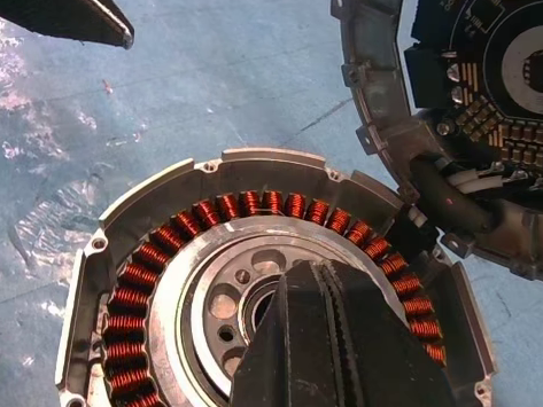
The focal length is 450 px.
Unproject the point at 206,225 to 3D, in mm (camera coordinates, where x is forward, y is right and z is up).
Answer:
(115, -16, -6)

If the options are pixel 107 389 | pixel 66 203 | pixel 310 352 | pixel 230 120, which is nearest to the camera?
pixel 310 352

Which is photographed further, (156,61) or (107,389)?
(156,61)

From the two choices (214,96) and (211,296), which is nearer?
(211,296)

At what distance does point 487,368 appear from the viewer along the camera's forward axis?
0.100 metres

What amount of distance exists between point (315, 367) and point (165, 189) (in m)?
0.065

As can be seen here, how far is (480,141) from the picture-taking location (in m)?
0.100

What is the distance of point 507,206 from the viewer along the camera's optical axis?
3.85 inches

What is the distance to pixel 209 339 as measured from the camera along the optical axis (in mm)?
95

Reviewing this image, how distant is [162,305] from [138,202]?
0.084ft

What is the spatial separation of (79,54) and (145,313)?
0.129m

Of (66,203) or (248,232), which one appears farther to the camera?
(66,203)

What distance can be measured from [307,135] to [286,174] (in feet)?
0.196

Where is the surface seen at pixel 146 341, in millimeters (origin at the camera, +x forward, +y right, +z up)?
(96, -27, -30)

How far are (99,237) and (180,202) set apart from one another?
0.075 ft

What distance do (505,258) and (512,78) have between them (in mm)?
41

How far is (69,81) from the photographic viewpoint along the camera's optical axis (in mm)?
175

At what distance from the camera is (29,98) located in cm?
16.6

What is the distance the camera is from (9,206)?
138 millimetres

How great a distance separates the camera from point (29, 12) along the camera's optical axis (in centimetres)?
12.3

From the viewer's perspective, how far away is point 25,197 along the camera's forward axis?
0.464 ft

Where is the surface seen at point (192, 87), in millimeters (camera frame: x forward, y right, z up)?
(185, -32, 46)

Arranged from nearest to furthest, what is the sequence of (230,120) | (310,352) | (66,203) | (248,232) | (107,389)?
(310,352), (107,389), (248,232), (66,203), (230,120)
